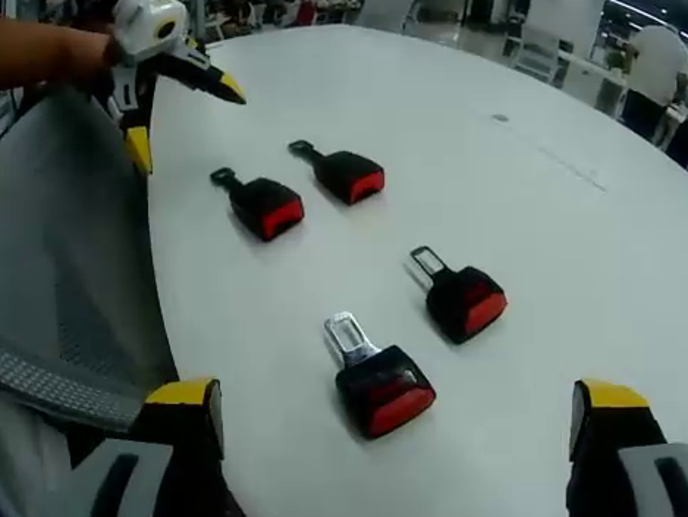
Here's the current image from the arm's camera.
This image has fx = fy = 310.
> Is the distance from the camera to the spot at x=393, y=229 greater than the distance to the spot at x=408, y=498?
Yes
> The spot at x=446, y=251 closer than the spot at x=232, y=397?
No
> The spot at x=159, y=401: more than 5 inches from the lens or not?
No
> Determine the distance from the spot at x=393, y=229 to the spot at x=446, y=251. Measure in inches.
2.4 inches
